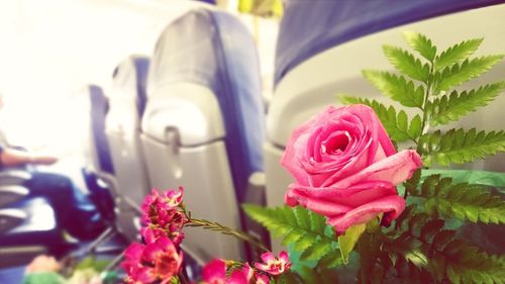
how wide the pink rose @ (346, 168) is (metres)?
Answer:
0.062 metres.
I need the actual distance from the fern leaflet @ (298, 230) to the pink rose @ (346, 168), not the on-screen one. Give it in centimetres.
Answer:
5.4 centimetres.
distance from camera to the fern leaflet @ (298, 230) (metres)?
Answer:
0.358 metres.
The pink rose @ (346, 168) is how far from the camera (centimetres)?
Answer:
32.2 centimetres.
